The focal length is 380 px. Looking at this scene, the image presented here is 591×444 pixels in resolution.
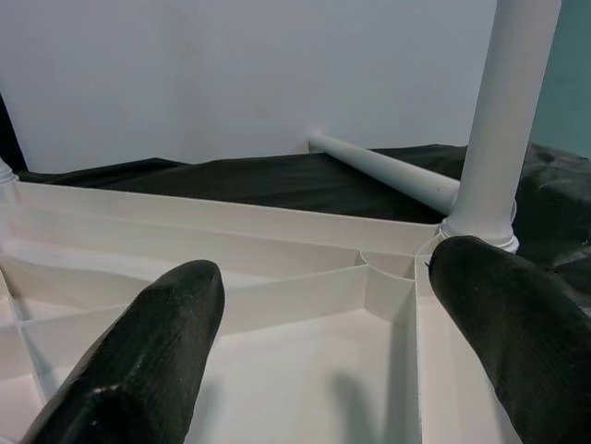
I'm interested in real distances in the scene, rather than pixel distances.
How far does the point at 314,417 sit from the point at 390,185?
0.35 m

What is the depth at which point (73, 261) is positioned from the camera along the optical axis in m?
0.31

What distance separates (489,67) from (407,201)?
226 mm

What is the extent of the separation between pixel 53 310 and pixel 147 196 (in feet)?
0.47

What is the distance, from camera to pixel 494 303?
0.252 ft

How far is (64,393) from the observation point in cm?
5.5

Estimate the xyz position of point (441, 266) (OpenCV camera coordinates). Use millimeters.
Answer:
(38, 12, 100)

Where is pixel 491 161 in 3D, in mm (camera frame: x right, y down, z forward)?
(130, -41, 252)

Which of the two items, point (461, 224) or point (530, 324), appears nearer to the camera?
point (530, 324)

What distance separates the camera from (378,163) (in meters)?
0.51

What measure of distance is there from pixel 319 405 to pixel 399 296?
85 millimetres

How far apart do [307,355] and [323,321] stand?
0.03 metres

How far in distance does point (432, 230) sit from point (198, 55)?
0.48 m

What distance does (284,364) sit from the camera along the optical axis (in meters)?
0.21

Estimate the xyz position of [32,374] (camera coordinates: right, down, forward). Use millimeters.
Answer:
(-139, 79, 193)

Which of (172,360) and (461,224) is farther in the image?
(461,224)

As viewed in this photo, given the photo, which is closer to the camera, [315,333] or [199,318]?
[199,318]

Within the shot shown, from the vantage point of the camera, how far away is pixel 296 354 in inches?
8.38

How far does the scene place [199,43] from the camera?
0.58 m

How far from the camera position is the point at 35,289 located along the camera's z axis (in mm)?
255

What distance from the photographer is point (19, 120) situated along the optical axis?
550 millimetres
